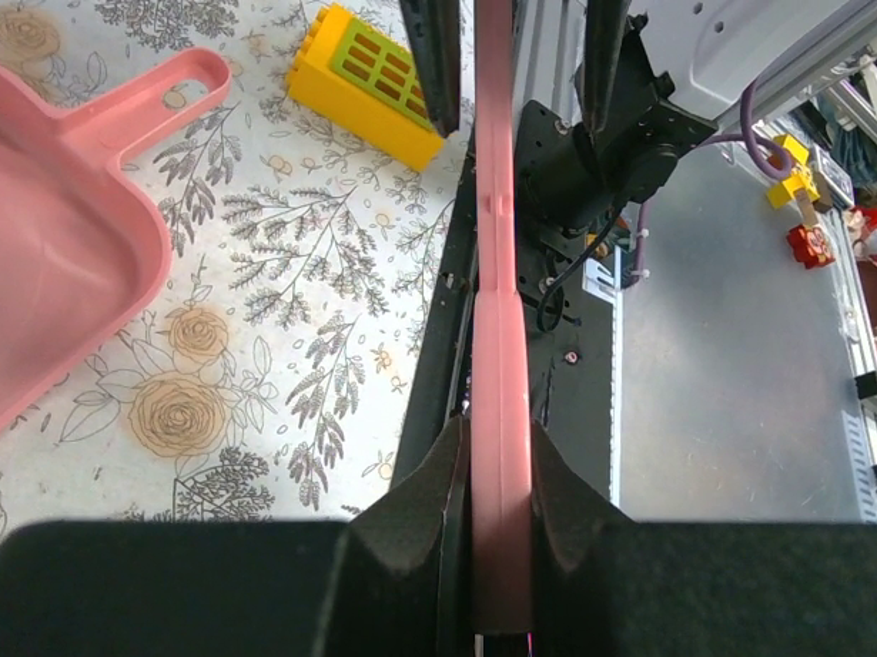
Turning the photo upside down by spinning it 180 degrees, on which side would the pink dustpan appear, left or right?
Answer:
right
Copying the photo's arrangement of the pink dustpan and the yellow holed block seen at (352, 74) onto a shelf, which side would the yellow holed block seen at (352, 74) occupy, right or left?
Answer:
right
